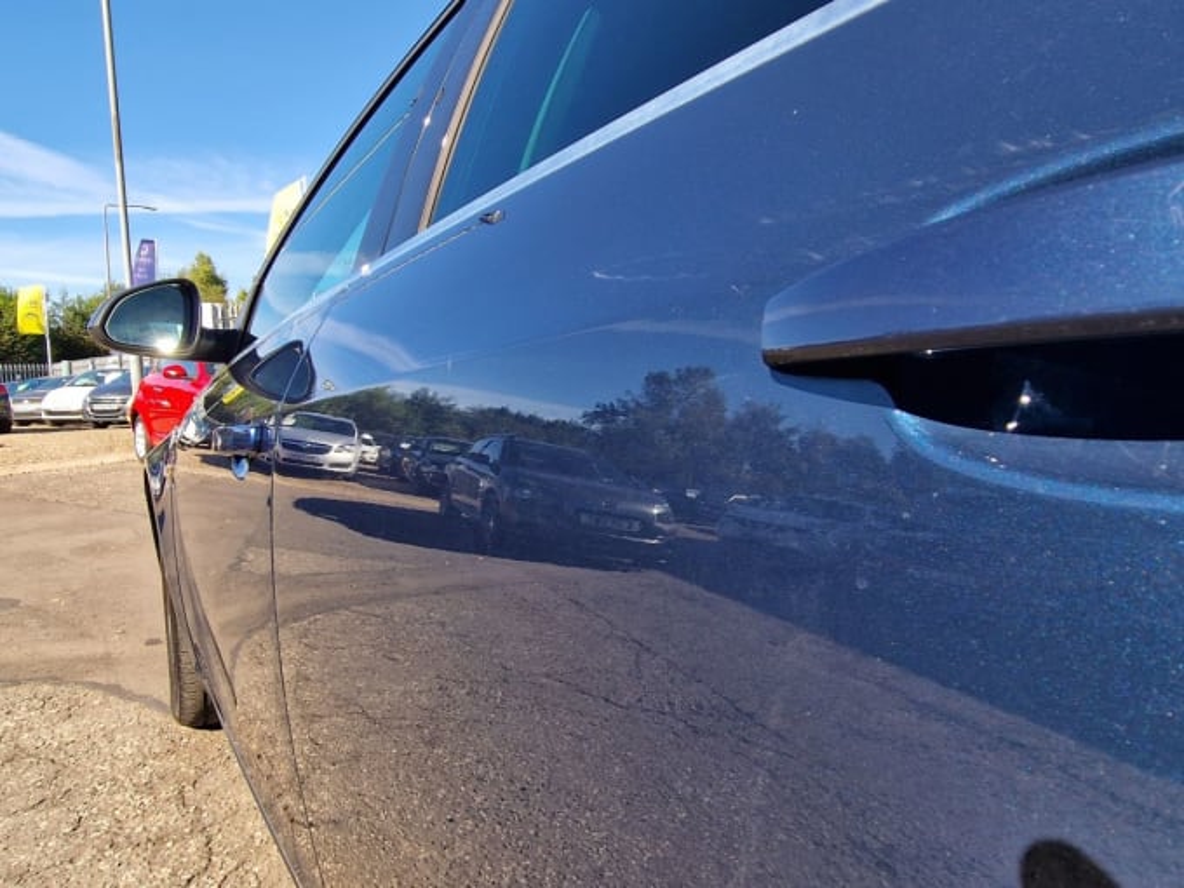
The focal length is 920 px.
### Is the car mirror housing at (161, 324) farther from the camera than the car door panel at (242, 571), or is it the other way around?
the car mirror housing

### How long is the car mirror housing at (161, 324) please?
0.26 metres

